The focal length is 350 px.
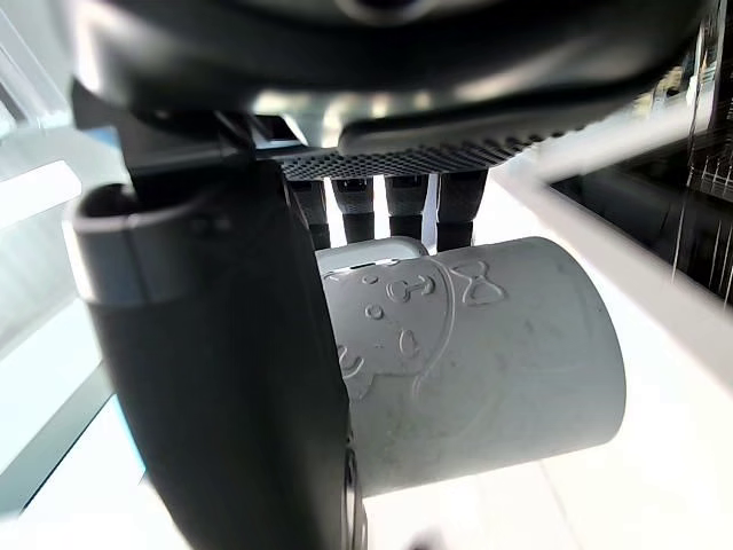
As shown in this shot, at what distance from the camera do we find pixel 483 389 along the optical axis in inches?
3.47

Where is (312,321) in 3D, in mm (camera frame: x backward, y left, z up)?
(-64, 11, -8)

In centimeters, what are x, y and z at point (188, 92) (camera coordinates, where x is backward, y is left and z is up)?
(-4.7, 2.5, 2.5)

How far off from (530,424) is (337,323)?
0.189 ft

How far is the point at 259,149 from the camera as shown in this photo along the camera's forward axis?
70mm

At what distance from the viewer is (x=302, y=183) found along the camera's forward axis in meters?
0.115

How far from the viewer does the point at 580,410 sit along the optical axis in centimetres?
8.9

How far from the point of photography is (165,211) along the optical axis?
4.3 centimetres

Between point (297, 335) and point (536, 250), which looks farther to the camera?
point (536, 250)

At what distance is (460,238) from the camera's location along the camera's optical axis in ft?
0.466

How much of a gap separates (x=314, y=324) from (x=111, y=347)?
0.030 m

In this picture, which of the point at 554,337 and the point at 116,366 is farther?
the point at 554,337

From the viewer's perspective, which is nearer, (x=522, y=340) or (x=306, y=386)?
(x=306, y=386)

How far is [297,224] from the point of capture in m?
0.063

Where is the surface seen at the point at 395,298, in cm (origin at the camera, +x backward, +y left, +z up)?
(-10.0, -0.7, -0.6)

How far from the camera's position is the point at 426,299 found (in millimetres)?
98

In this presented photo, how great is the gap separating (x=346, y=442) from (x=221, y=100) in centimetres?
6.9

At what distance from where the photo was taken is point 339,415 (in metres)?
0.073

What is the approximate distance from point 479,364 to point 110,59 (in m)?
0.091

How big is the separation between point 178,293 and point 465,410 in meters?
0.072

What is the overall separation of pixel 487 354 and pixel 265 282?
0.205ft
